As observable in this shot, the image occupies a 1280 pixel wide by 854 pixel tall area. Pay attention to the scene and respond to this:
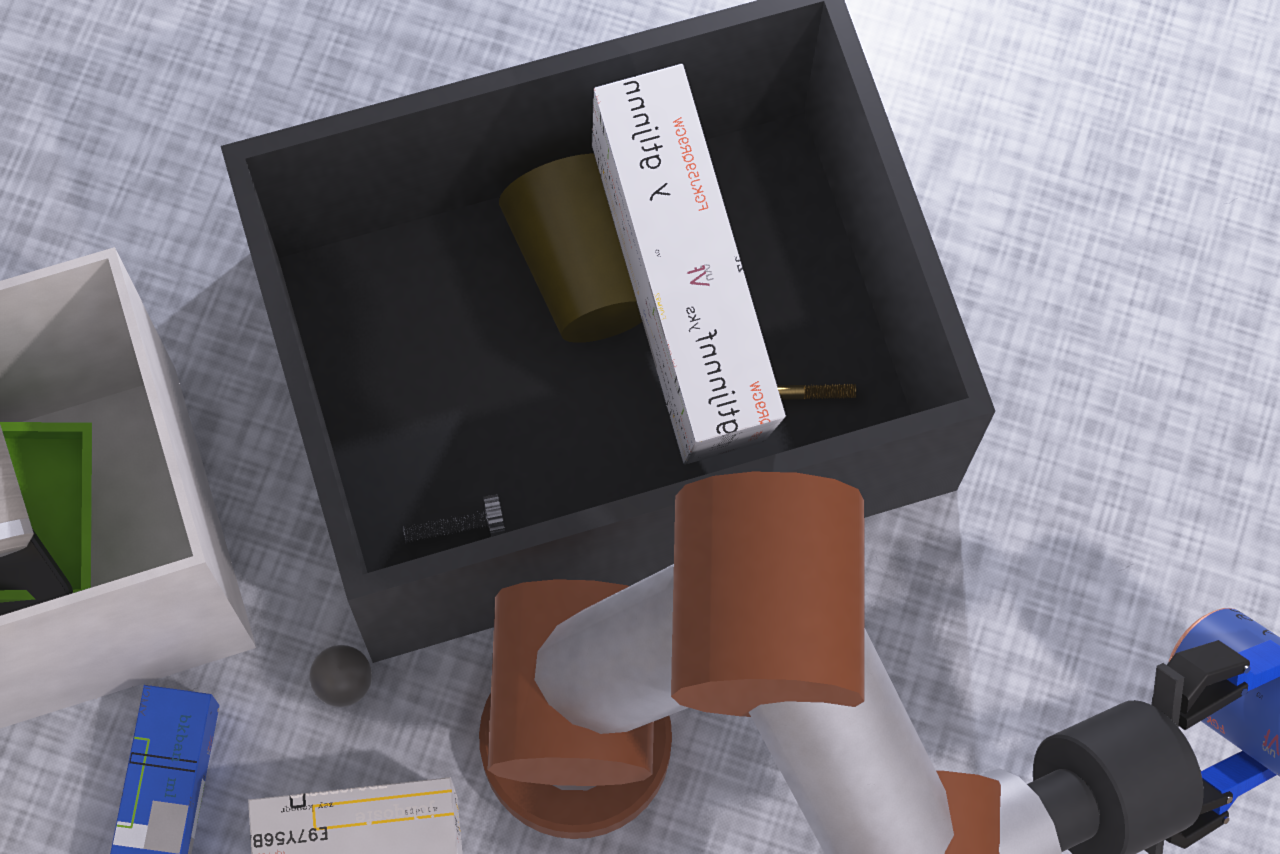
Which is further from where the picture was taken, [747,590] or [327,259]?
[327,259]

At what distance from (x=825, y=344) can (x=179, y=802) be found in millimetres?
518

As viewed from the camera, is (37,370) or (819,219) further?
(819,219)

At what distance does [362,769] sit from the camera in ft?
5.25

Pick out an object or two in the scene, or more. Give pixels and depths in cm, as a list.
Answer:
- cup [572, 248]: 162.2 cm
- box [684, 265]: 146.5 cm

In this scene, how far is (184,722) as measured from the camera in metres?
1.57

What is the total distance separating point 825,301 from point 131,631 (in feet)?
1.70

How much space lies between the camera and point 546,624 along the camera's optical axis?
1.39 metres

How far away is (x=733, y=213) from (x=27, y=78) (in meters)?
0.50

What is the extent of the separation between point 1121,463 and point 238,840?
62.6 cm

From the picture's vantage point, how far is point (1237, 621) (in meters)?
1.45

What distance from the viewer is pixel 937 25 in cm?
176.5

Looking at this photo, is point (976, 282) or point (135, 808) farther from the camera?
point (976, 282)

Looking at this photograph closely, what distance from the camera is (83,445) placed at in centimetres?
156.0

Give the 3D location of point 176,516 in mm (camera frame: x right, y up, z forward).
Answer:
(-304, -59, 1645)

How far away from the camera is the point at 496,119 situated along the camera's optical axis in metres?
1.60

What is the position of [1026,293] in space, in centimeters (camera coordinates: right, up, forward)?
(26.2, 9.1, 170.5)

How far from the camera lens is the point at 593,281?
5.305ft
